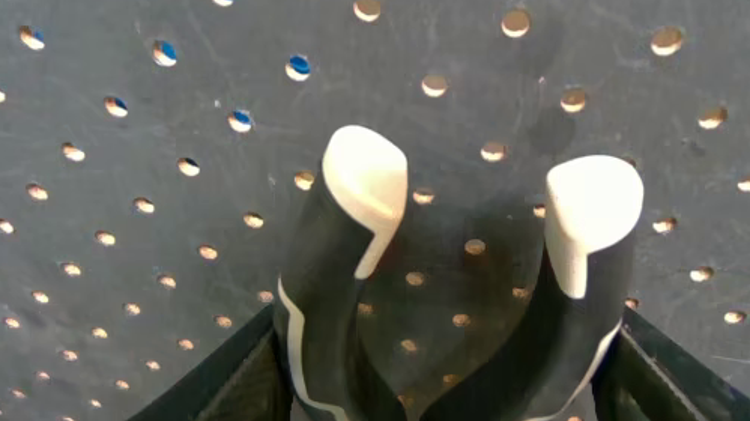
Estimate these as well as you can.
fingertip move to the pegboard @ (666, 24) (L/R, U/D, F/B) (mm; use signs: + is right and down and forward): [39, -58, 16]
